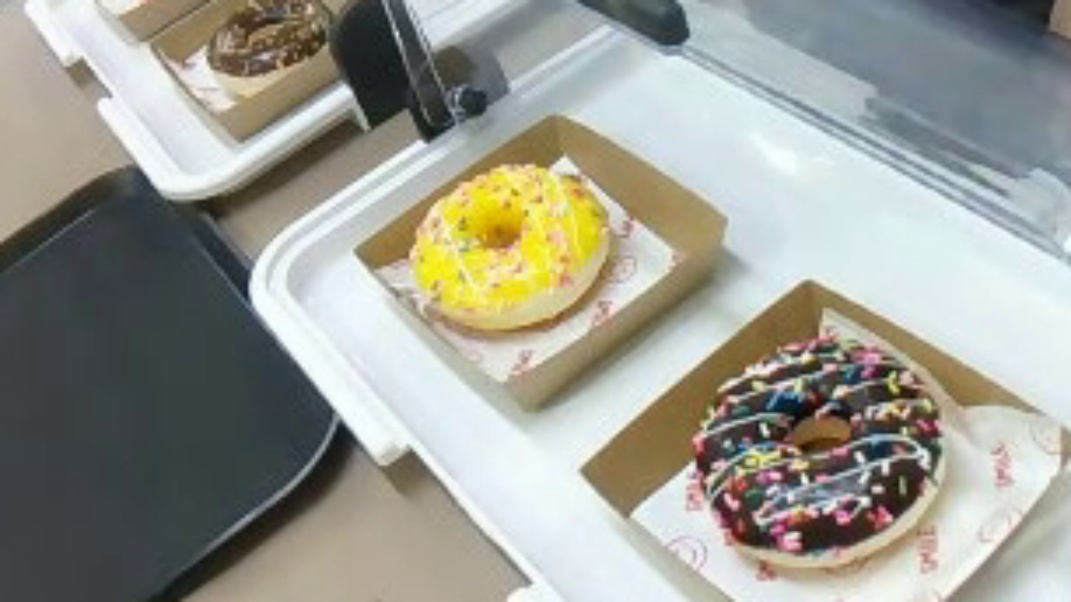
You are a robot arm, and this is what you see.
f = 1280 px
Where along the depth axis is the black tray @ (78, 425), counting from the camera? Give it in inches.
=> 24 in
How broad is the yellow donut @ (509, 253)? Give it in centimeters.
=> 9 cm
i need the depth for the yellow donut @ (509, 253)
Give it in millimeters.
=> 565 mm
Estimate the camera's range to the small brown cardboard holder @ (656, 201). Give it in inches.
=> 23 in
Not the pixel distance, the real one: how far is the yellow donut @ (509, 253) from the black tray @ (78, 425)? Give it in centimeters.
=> 26 cm
